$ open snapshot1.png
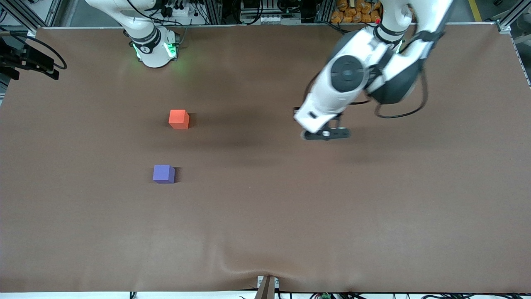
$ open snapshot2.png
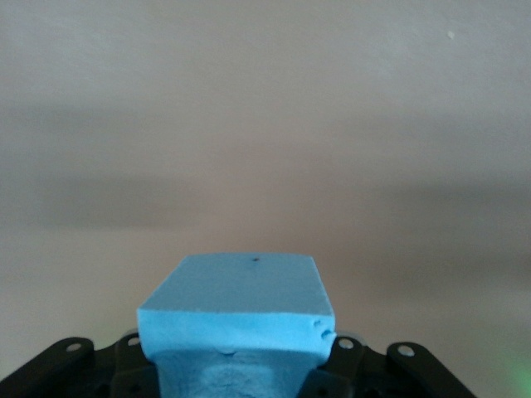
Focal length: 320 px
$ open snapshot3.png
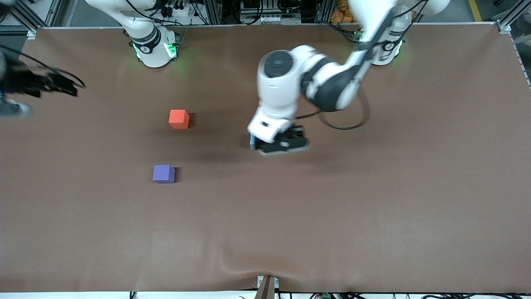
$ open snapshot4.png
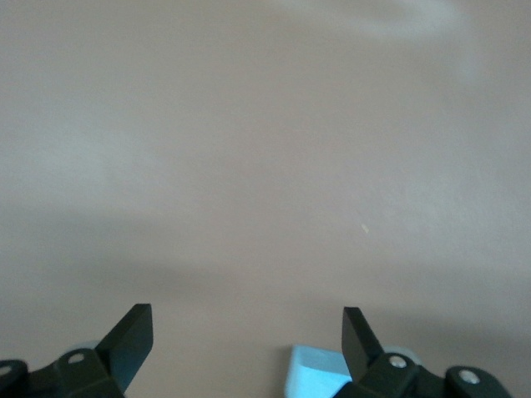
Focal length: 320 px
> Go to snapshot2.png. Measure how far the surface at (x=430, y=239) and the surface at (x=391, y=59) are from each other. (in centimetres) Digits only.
23.1
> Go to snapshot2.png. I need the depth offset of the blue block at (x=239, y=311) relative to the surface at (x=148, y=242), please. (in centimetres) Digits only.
-32.9
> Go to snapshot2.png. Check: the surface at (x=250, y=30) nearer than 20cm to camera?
no
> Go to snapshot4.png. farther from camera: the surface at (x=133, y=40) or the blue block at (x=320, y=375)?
surface at (x=133, y=40)
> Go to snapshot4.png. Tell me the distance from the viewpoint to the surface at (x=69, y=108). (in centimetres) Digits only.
40.3
